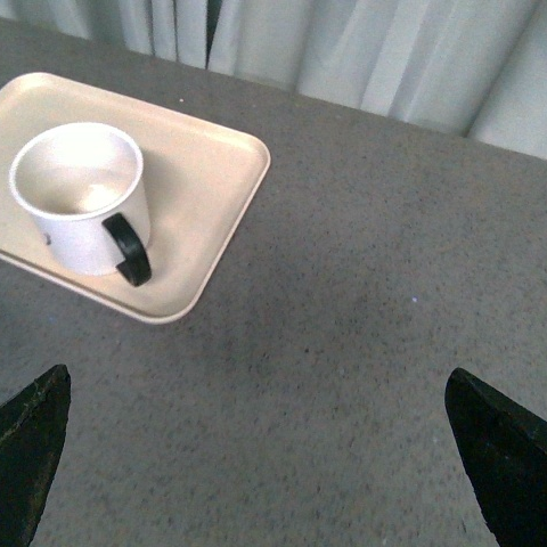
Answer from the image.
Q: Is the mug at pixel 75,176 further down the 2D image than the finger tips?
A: No.
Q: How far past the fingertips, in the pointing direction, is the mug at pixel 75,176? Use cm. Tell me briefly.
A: Something like 28.8 cm.
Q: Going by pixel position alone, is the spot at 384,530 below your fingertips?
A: Yes.
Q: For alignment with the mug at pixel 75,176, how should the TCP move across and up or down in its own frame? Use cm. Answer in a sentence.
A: The in-plane displacement from the gripper axis to the mug at pixel 75,176 amounts to 12.9 cm to the left and 4.3 cm down.
